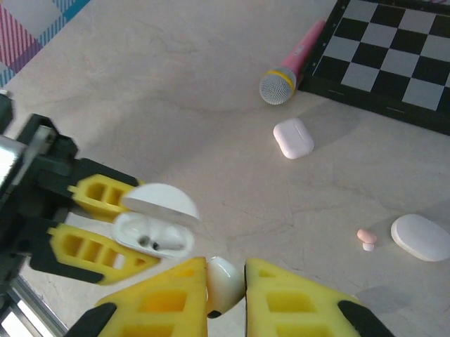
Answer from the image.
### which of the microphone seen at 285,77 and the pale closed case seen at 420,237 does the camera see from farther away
That would be the microphone.

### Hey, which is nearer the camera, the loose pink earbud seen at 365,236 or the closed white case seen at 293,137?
Should be the loose pink earbud.

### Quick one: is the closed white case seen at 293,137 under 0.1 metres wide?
yes

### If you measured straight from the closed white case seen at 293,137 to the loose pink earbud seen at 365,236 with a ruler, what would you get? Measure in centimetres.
15.5 centimetres or so.

